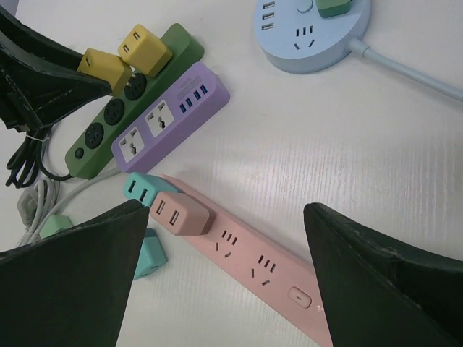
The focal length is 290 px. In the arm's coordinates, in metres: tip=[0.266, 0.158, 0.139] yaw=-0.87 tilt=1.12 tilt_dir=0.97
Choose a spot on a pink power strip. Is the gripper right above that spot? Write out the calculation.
Pink power strip: pixel (268, 268)
Where the gripper would land: (295, 215)
Gap right in the image ≈ -0.017 m
Gap up in the image ≈ -0.045 m
Image right, in the arm's axes = (cos(yaw), sin(yaw)) = (cos(-0.87), sin(-0.87)) = (0.645, -0.764)
Image up, in the arm's axes = (-sin(yaw), cos(yaw)) = (0.764, 0.645)
Move = gap right * image right + gap up * image up = -0.017 * (0.645, -0.764) + (-0.045) * (0.764, 0.645) = (-0.045, -0.016) m
New position = tip + move = (0.266, 0.158) + (-0.045, -0.016) = (0.221, 0.142) m
Length of the move = sqrt((-0.045)^2 + (-0.016)^2) = 0.048 m
Lined up (within 0.02 m)? 0.048 >= 0.02, so no
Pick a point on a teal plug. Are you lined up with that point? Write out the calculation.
Teal plug: pixel (141, 189)
Where the gripper would land: (295, 215)
Gap right in the image ≈ -0.123 m
Gap up in the image ≈ 0.022 m
Image right, in the arm's axes = (cos(yaw), sin(yaw)) = (cos(-0.87), sin(-0.87)) = (0.645, -0.764)
Image up, in the arm's axes = (-sin(yaw), cos(yaw)) = (0.764, 0.645)
Move = gap right * image right + gap up * image up = -0.123 * (0.645, -0.764) + 0.022 * (0.764, 0.645) = (-0.063, 0.108) m
New position = tip + move = (0.266, 0.158) + (-0.063, 0.108) = (0.203, 0.266) m
Length of the move = sqrt((-0.063)^2 + 0.108^2) = 0.125 m
Lined up (within 0.02 m)? 0.125 >= 0.02, so no
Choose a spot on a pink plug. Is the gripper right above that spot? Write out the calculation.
Pink plug: pixel (181, 214)
Where the gripper would land: (295, 215)
Gap right in the image ≈ -0.074 m
Gap up in the image ≈ -0.001 m
Image right, in the arm's axes = (cos(yaw), sin(yaw)) = (cos(-0.87), sin(-0.87)) = (0.645, -0.764)
Image up, in the arm's axes = (-sin(yaw), cos(yaw)) = (0.764, 0.645)
Move = gap right * image right + gap up * image up = -0.074 * (0.645, -0.764) + (-0.001) * (0.764, 0.645) = (-0.048, 0.056) m
New position = tip + move = (0.266, 0.158) + (-0.048, 0.056) = (0.218, 0.214) m
Length of the move = sqrt((-0.048)^2 + 0.056^2) = 0.074 m
Lined up (within 0.02 m)? 0.074 >= 0.02, so no
